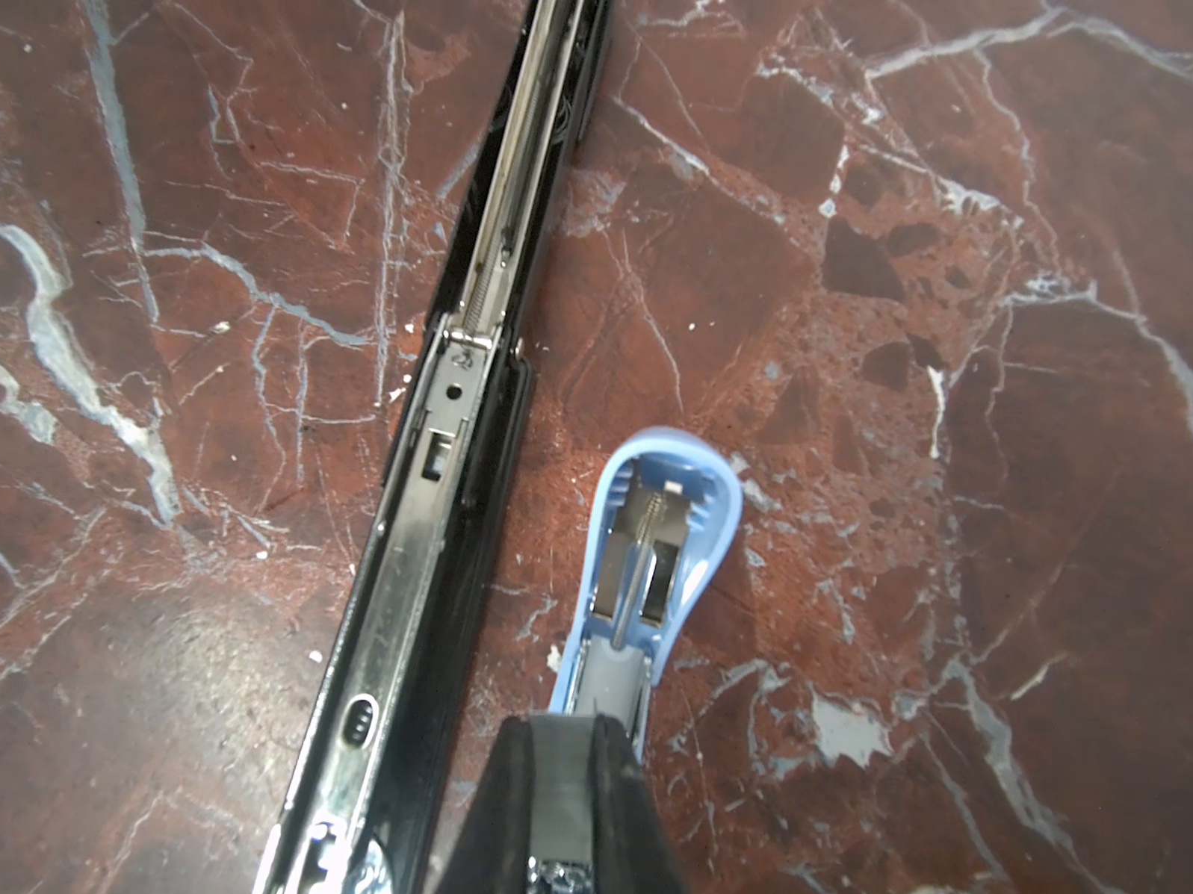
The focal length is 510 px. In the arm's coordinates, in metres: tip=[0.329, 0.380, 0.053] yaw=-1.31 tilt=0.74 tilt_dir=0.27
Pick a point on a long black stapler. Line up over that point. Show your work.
Long black stapler: at (447, 465)
Spot straight below the gripper: (549, 740)
Gap right in the picture ≈ -0.025 m
Gap up in the picture ≈ 0.053 m
Picture right, in the arm's axes = (cos(yaw), sin(yaw)) = (cos(-1.31), sin(-1.31)) = (0.258, -0.966)
Picture up, in the arm's axes = (-sin(yaw), cos(yaw)) = (0.966, 0.258)
Move = gap right × picture right + gap up × picture up = -0.025 × (0.258, -0.966) + 0.053 × (0.966, 0.258) = (0.045, 0.038) m
New position = tip + move = (0.329, 0.380) + (0.045, 0.038) = (0.374, 0.418) m
Length of the move = √(0.045² + 0.038²) = 0.059 m
Already lined up (within 0.02 m)? 0.059 ≥ 0.02, so no
